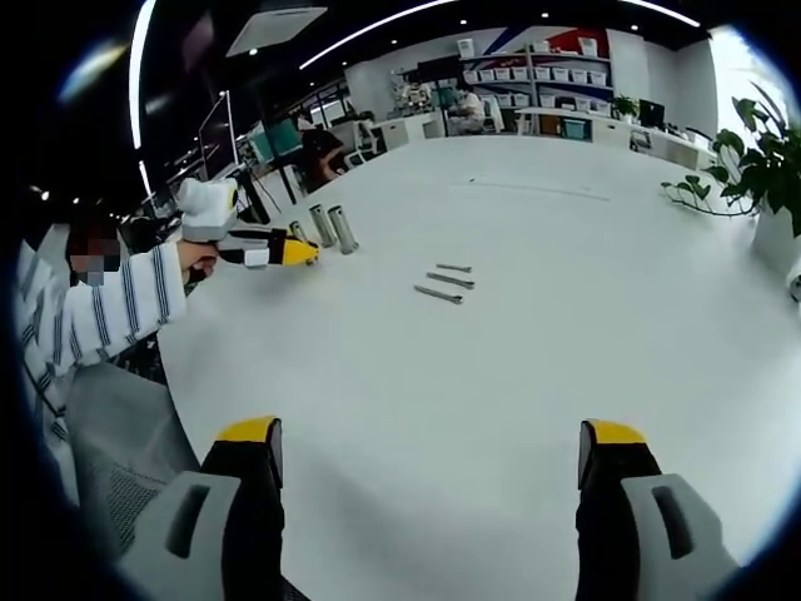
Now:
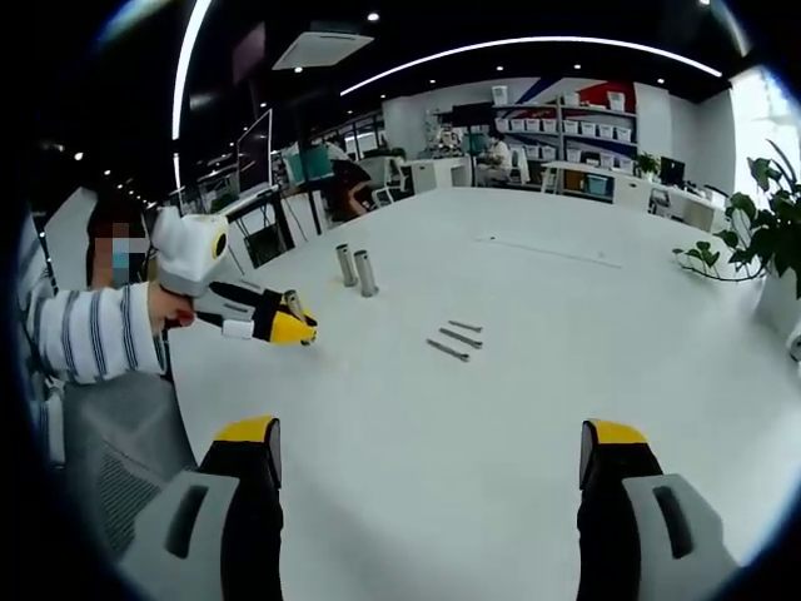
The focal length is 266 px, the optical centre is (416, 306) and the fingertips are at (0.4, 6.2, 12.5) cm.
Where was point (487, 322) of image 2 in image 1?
[475, 261]
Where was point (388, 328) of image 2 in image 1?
[372, 281]
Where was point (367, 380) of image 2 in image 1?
[355, 337]
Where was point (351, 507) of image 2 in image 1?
[353, 476]
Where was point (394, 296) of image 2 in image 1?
[375, 250]
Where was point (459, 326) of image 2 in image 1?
[446, 268]
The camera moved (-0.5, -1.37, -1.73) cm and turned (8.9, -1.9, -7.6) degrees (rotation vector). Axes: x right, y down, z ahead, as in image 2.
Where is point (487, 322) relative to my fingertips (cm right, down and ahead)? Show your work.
Match in image 1: (475, 261)
Lens distortion: too large to triangulate
Estimated depth ≈ 29.0 cm
Right of the camera ≈ 8.0 cm
Down from the camera ≈ 1.8 cm
Offset = (right, down, depth) - fingertips = (8.0, 1.8, 29.0) - (0.4, 6.2, 12.5) = (7.6, -4.4, 16.5) cm
Would the fingertips close on that exact spot? no
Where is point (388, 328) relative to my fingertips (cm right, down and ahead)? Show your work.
Match in image 1: (372, 281)
Lens distortion: small
Corrected for the turn = (372, 281) rotated by (-8.9, 1.9, 7.6) degrees = (382, 317)
Parallax in y = 317 - 328 = -11 px
Pixels from centre = 317 - 306 = 11 px
Depth = (focal length × move down - pixels from centre × move ahead) / parallax = (266 × (-1.37) - 11 × (-1.73)) / (-11) = (-364.42 - (-19.03)) / (-11) = -345.39 / (-11) = 31.4 cm
Right of the camera = (x - centre x) × depth / focal length = (388 - 416) × 31.4 / 266 = -3.3 cm
Down from the camera = (y - centre y) × depth / focal length = (328 - 306) × 31.4 / 266 = 2.6 cm
Offset = (right, down, depth) - fingertips = (-3.3, 2.6, 31.4) - (0.4, 6.2, 12.5) = (-3.7, -3.6, 18.9) cm
Would the fingertips close on that exact spot? no
